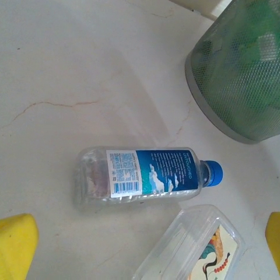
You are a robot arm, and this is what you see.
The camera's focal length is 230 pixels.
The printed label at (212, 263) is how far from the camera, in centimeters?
about 18.4 centimeters
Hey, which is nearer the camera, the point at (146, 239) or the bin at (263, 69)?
the point at (146, 239)
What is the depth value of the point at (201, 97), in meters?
about 0.357 meters
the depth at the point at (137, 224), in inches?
about 9.2 inches
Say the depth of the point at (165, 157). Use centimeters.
about 21.8 centimeters
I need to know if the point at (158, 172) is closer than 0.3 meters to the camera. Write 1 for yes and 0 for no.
1
